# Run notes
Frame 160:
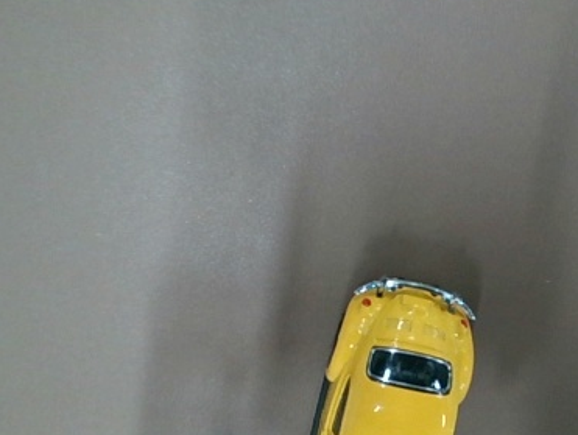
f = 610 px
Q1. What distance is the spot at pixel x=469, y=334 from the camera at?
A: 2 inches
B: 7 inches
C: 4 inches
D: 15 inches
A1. B

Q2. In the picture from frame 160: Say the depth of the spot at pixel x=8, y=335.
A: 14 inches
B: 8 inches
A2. B

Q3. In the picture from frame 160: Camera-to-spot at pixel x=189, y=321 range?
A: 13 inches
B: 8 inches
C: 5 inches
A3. B

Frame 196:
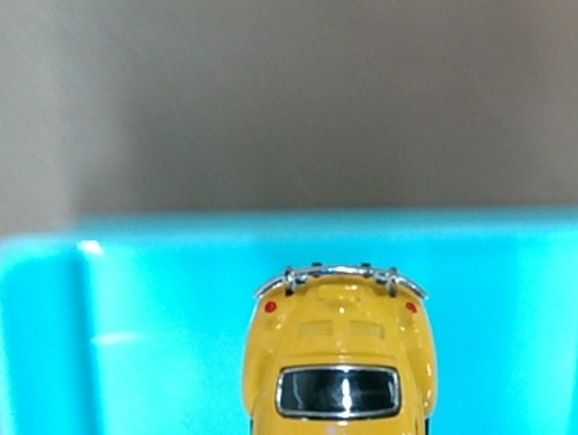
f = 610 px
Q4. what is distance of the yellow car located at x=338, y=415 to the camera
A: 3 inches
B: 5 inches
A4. B

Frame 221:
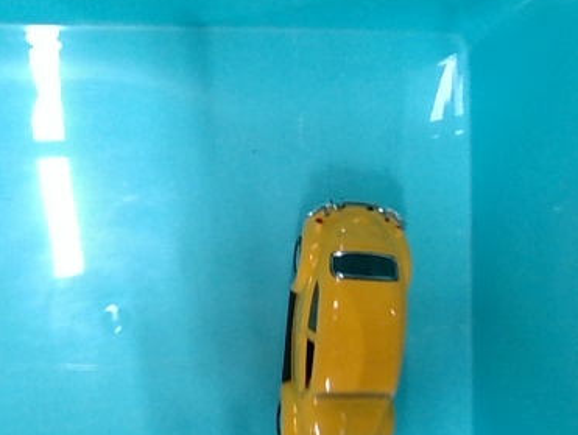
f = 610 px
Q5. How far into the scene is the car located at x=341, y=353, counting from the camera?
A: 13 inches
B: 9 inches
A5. B

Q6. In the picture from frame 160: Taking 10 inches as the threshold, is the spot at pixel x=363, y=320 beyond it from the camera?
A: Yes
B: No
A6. B

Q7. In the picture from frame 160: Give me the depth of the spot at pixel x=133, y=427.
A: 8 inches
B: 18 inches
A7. A

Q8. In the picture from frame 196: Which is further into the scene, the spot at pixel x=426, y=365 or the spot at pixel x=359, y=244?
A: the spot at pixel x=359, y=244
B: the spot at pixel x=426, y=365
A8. A

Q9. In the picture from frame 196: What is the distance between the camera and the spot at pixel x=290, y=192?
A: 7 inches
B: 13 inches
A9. B

